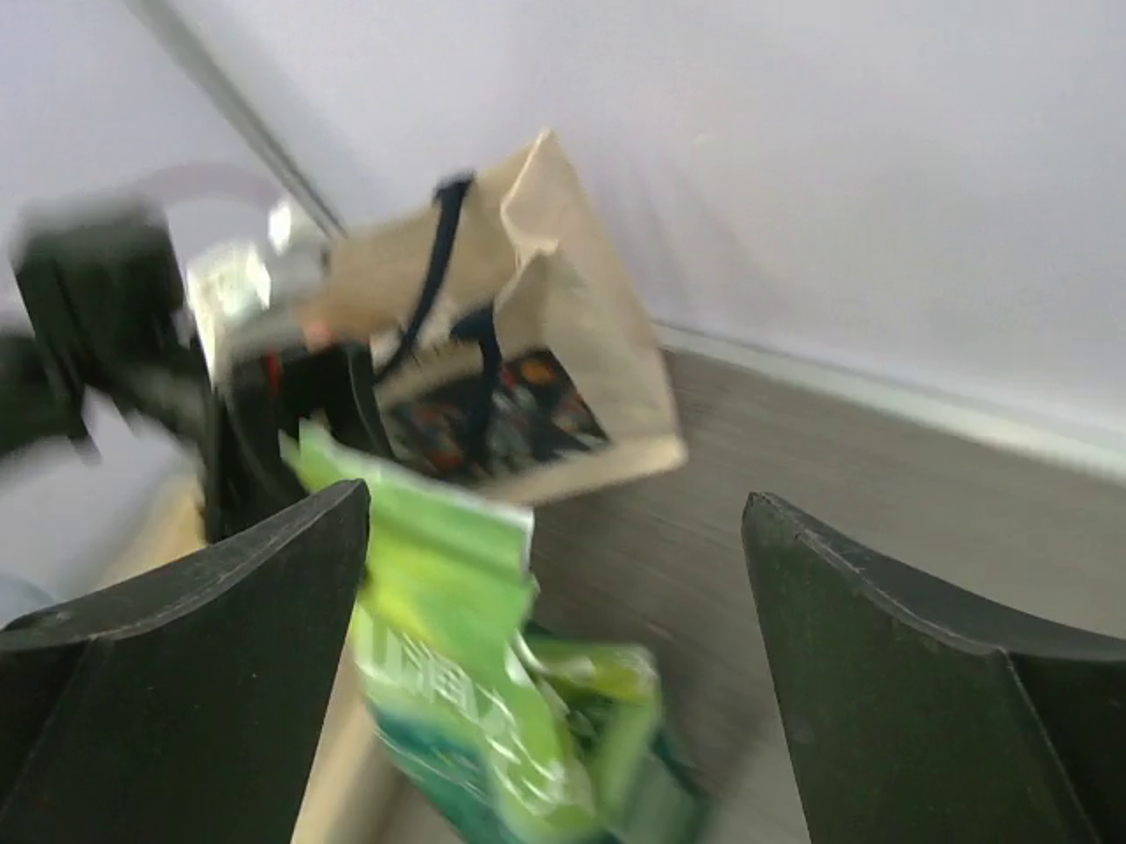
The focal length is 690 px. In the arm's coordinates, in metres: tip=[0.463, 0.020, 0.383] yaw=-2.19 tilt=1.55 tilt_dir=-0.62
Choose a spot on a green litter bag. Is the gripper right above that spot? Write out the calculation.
Green litter bag: at (530, 730)
Going straight down, the gripper lands at: (789, 804)
Offset right in the picture ≈ -0.090 m
Offset up in the picture ≈ 0.007 m
Picture right, in the arm's axes = (cos(yaw), sin(yaw)) = (cos(-2.19), sin(-2.19)) = (-0.580, -0.814)
Picture up, in the arm's axes = (-sin(yaw), cos(yaw)) = (0.814, -0.580)
Move = offset right · picture right + offset up · picture up = -0.090 · (-0.580, -0.814) + 0.007 · (0.814, -0.580) = (0.058, 0.069) m
Target = tip + move = (0.463, 0.020) + (0.058, 0.069) = (0.521, 0.089) m
Length of the move = √(0.058² + 0.069²) = 0.090 m
Lined up (within 0.02 m)? 0.090 ≥ 0.02, so no
